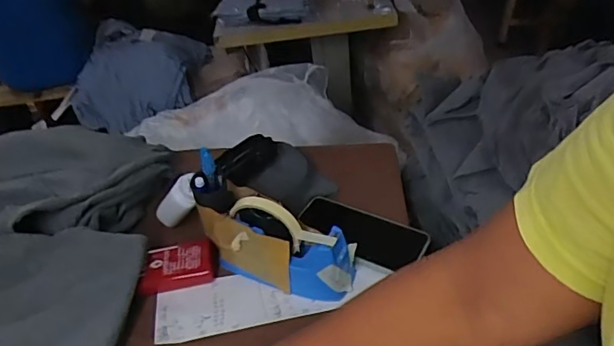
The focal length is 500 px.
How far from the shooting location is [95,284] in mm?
552

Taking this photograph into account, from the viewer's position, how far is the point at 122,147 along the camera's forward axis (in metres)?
0.723

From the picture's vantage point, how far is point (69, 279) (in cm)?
55.0

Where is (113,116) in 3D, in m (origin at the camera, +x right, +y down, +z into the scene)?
(-0.743, -0.218, 1.909)

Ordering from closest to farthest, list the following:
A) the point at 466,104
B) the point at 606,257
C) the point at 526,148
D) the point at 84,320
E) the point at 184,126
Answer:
1. the point at 606,257
2. the point at 84,320
3. the point at 526,148
4. the point at 466,104
5. the point at 184,126

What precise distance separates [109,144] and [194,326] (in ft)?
1.046

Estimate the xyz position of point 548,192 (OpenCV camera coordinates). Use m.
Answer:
(0.134, 0.011, 0.277)

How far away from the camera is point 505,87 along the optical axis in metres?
0.732

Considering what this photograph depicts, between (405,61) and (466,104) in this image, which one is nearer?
(466,104)

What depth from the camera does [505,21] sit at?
8.281 feet

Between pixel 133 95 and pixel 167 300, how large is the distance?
4.676 feet

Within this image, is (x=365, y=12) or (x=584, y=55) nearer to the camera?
(x=584, y=55)

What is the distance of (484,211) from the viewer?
62.6 centimetres

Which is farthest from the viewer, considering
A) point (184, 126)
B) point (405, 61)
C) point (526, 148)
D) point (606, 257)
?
point (405, 61)

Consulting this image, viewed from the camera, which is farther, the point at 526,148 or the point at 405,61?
the point at 405,61

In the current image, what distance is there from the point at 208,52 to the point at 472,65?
3.553ft

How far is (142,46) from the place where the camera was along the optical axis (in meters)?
1.758

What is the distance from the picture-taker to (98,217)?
24.68 inches

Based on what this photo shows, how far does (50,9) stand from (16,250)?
52.12 inches

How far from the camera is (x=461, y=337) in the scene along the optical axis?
33.2cm

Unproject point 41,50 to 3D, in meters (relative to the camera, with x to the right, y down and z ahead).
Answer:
(-0.917, -0.423, 1.719)

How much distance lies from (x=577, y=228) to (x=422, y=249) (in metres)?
0.358

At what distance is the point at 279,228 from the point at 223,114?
1.427ft
